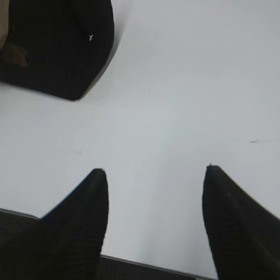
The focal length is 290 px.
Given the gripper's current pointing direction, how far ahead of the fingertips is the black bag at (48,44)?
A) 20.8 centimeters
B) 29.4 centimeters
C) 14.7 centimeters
B)
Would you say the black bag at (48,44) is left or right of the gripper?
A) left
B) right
A)
